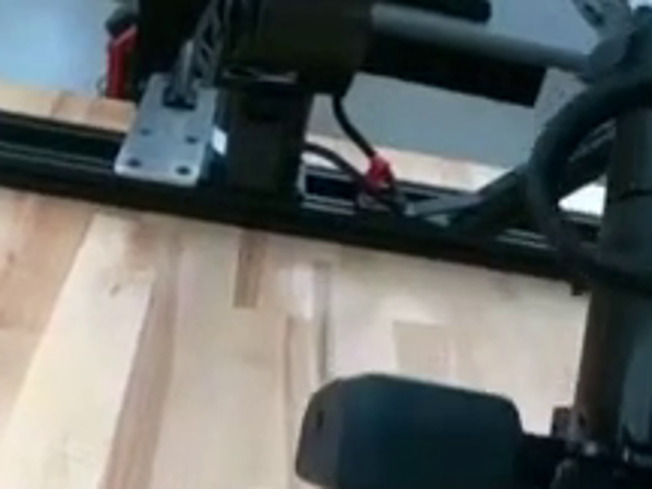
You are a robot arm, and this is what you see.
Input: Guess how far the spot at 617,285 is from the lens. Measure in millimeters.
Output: 230 mm.
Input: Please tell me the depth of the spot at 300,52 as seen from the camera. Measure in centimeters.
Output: 54.1 cm.
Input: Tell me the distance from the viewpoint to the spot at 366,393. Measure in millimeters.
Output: 204 mm.
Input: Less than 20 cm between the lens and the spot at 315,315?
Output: No.
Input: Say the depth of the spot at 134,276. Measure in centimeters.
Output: 52.5 cm.
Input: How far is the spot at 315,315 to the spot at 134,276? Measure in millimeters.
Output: 99 mm.
